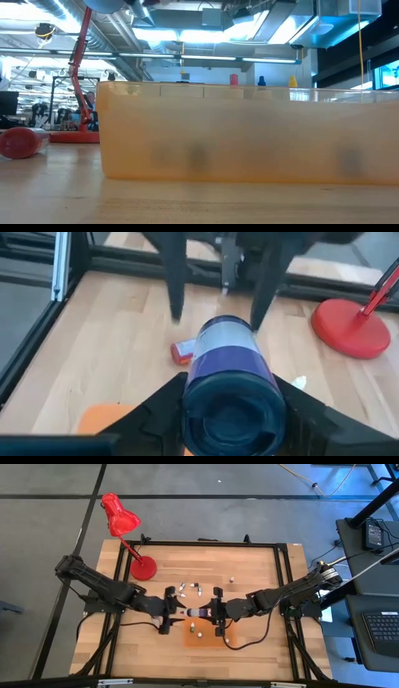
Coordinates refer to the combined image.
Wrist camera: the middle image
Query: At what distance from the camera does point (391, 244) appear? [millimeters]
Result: That's 2909 mm.
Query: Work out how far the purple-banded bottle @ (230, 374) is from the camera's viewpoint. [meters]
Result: Roughly 0.079 m from the viewpoint.
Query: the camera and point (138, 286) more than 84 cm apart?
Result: nope
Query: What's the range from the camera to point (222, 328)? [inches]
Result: It's about 4.8 in away.
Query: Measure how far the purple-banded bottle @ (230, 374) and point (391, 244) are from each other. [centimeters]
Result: Estimated: 376.7 cm.
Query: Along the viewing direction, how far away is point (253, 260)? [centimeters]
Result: The depth is 51.6 cm.
